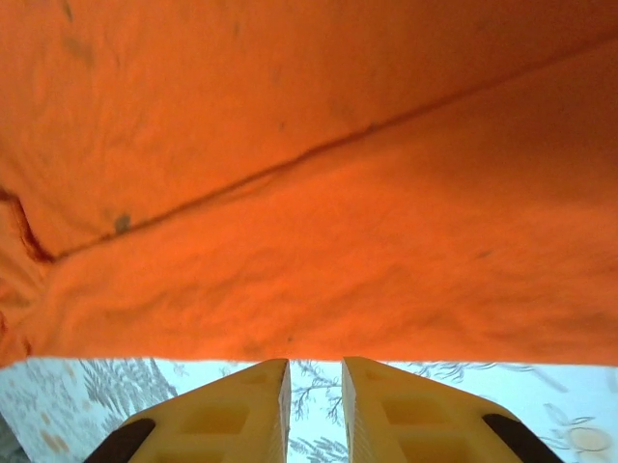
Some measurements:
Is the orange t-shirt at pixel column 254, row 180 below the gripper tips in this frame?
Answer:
No.
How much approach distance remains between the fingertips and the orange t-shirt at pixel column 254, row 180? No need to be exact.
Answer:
The orange t-shirt at pixel column 254, row 180 is 4 inches ahead.
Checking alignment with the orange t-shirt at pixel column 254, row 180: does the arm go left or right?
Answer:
I'm going with left.
